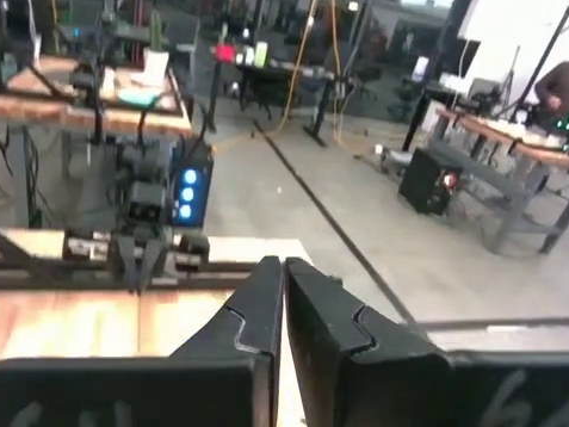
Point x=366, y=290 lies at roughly 90.8 in from the camera.
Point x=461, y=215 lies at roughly 143.9 in from the camera.
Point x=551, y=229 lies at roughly 132.5 in from the camera.
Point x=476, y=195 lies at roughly 139.7 in from the camera.
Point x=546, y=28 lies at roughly 146.1 in from the camera.
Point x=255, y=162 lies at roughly 143.8 in from the camera.
